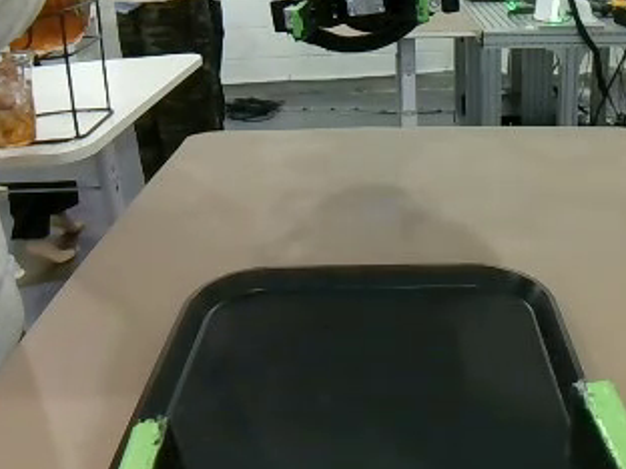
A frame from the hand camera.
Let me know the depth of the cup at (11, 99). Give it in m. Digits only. 0.895
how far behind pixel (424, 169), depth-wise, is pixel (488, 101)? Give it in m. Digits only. 1.794
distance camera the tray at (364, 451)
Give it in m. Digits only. 0.400
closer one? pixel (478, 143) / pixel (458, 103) pixel (478, 143)
